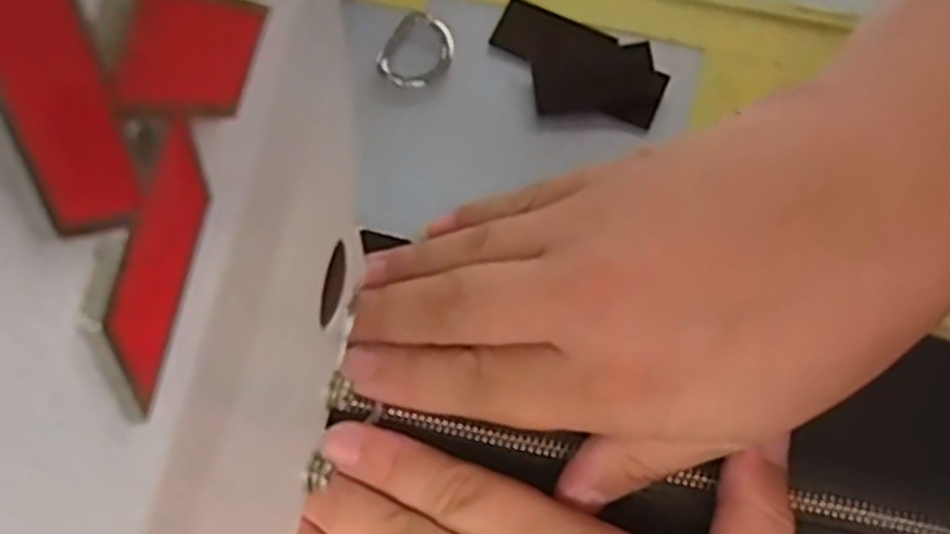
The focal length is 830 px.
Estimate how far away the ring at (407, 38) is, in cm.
29.1
